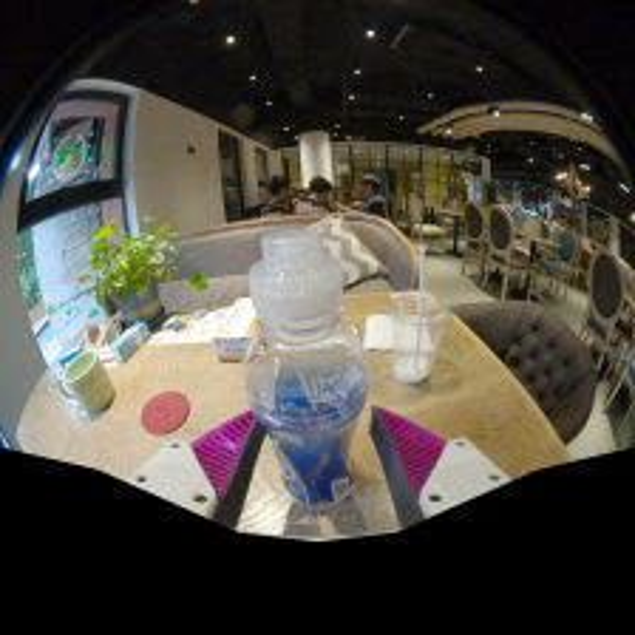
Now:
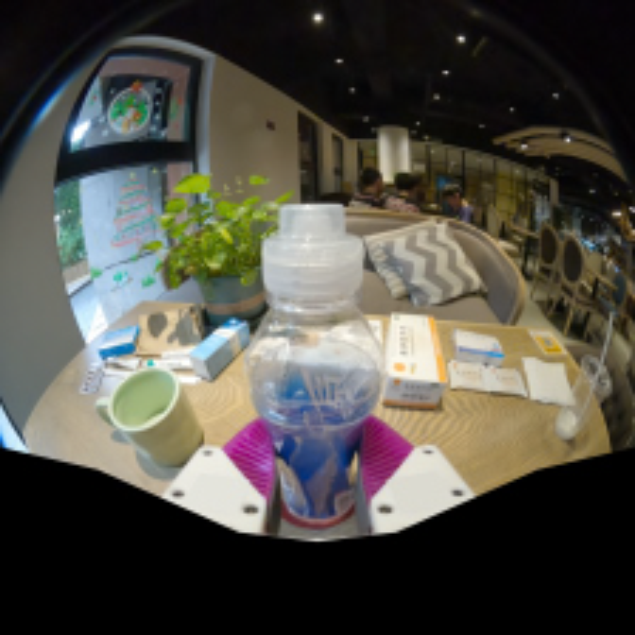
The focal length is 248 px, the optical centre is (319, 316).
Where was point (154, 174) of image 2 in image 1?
[89, 214]
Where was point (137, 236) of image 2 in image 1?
[80, 273]
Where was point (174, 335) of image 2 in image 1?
[104, 340]
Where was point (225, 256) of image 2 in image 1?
[125, 277]
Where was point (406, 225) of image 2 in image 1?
[307, 226]
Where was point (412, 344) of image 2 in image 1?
[239, 315]
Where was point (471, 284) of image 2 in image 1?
[369, 268]
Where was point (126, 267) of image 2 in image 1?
[74, 303]
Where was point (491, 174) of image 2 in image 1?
[417, 163]
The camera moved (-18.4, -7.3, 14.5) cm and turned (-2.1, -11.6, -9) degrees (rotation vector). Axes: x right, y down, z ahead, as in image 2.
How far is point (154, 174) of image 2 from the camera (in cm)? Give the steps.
Same point in image 1: (89, 214)
Lens distortion: too large to triangulate
Estimated depth ≈ 107.8 cm
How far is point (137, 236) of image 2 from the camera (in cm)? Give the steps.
Same point in image 1: (80, 273)
Lens distortion: too large to triangulate
Estimated depth ≈ 109.6 cm
